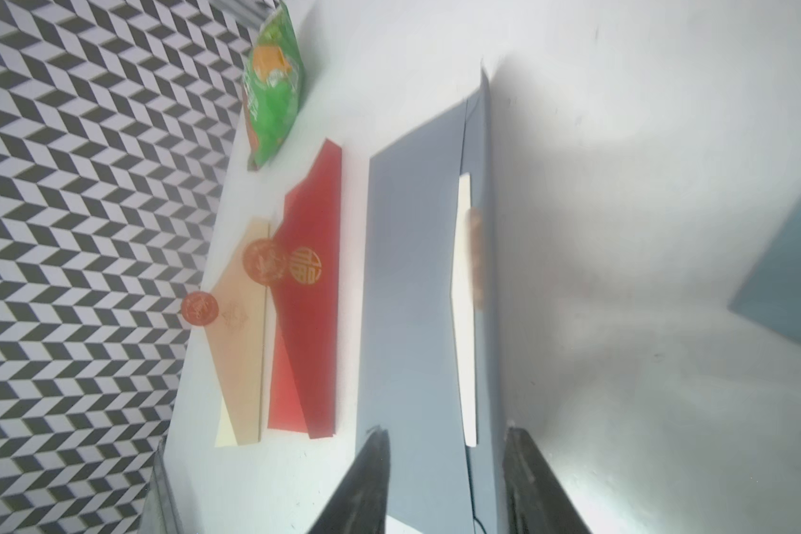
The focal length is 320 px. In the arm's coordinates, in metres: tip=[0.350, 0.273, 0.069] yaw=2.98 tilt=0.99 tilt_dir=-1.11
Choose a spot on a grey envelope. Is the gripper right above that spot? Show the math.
Grey envelope: pixel (446, 477)
Where the gripper would land: (517, 420)
Gap right in the image: about -0.040 m
Gap up in the image: about -0.028 m
Image right, in the arm's axes = (cos(yaw), sin(yaw)) = (cos(2.98), sin(2.98)) = (-0.987, 0.161)
Image up, in the arm's axes = (-sin(yaw), cos(yaw)) = (-0.161, -0.987)
Move = gap right * image right + gap up * image up = -0.040 * (-0.987, 0.161) + (-0.028) * (-0.161, -0.987) = (0.044, 0.021) m
Target = tip + move = (0.350, 0.273) + (0.044, 0.021) = (0.394, 0.294) m
Length of the move = sqrt(0.044^2 + 0.021^2) = 0.049 m
Lined up (within 0.02 m)? 0.049 >= 0.02, so no
